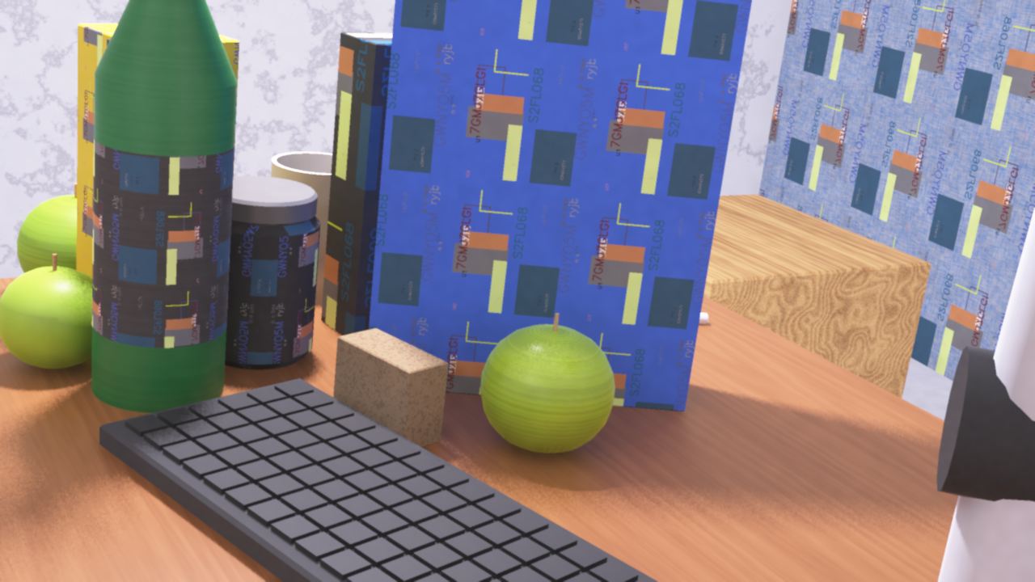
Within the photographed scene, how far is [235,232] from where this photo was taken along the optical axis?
78.3cm

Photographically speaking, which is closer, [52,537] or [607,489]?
[52,537]

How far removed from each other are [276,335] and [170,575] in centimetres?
24.8

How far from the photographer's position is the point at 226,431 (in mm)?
692

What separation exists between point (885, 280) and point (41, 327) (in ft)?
5.308

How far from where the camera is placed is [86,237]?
2.741 ft

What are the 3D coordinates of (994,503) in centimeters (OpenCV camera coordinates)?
(18.9, 8.4, 51.3)

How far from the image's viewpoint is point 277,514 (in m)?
0.609

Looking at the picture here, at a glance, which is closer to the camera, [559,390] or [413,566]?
[413,566]

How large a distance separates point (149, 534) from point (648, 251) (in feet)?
1.118

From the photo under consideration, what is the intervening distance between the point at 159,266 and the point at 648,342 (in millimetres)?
299

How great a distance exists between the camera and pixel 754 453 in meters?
0.779

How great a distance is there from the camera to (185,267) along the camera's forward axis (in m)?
0.718

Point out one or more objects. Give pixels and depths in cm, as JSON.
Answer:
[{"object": "keyboard", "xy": [344, 495], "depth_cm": 63.4}]

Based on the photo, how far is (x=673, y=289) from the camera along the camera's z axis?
31.53 inches

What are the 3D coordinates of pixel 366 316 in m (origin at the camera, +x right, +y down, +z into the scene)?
(-0.102, 0.017, 0.876)

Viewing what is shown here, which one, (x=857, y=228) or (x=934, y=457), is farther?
(x=857, y=228)

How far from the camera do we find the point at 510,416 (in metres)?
0.716
